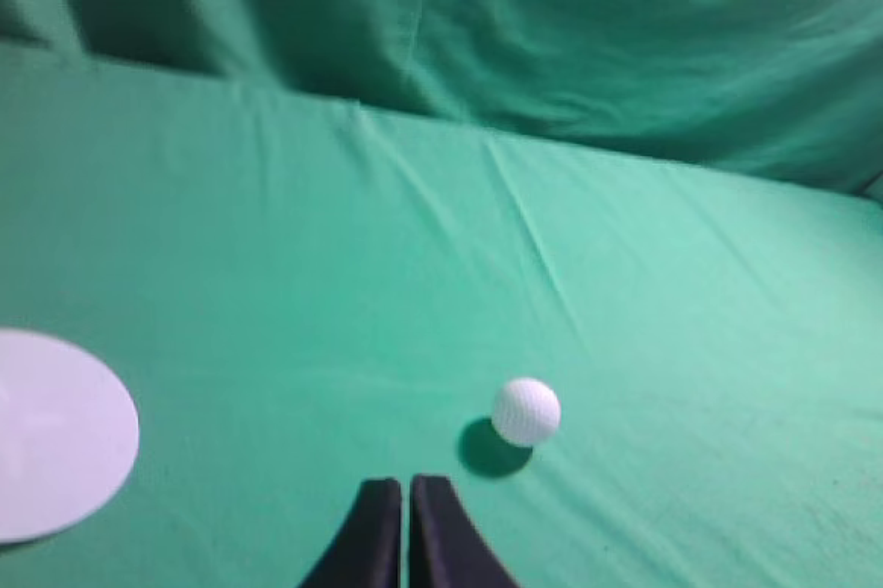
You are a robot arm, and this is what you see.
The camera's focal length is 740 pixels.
(1) distance left right from fingers to the pale round plate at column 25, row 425? Answer in inches.
Solution: Left: 7.1 inches
(2) How much left-right adjustment before the fingers are lined up with the ball? Answer in inches.
Solution: Right: 2.7 inches
(3) After going 6 inches forward, am I still short of the ball?
Solution: Yes
(4) fingertips to the pale round plate, forward component along the tool axis only? Answer in inches.
Solution: ~8.5 inches
